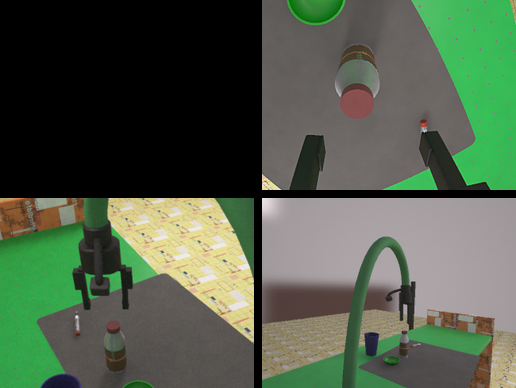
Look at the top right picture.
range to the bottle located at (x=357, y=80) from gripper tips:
68 millimetres.
